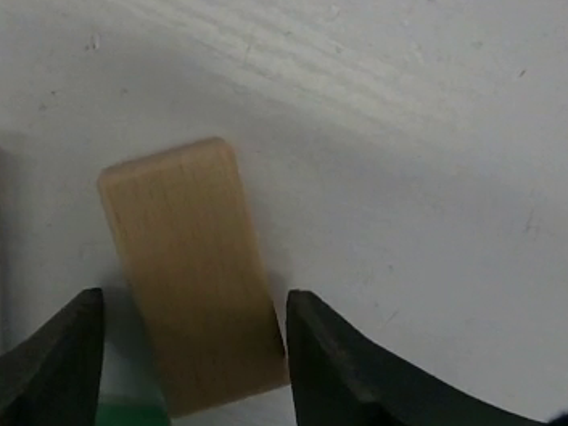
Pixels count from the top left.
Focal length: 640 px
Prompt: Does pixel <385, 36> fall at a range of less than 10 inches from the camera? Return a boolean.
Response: true

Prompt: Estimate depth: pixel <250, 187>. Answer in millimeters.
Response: It's roughly 151 millimeters from the lens.

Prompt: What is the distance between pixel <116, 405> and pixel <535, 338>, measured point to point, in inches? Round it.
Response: It's about 4 inches.

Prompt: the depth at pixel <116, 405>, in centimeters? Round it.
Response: I'd say 15 centimeters.

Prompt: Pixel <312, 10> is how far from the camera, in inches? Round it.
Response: Pixel <312, 10> sits about 6 inches away.

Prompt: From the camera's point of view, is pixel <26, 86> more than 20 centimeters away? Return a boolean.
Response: false

